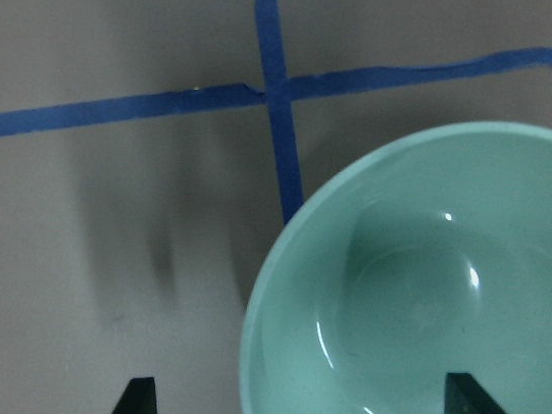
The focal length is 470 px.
[request] sideways move needed to align with the green bowl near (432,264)?
A: left 60 mm
B: right 60 mm
[reply] B
[request] what's the forward distance to the green bowl from the fingertips along the gripper's pointing direction
A: 100 mm
B: 21 mm
C: 220 mm
D: 46 mm
[reply] D
[request] Teleop check: in the wrist view, should I jog up or down to line up with the green bowl, and how far?
A: down 32 mm
B: up 32 mm
[reply] B
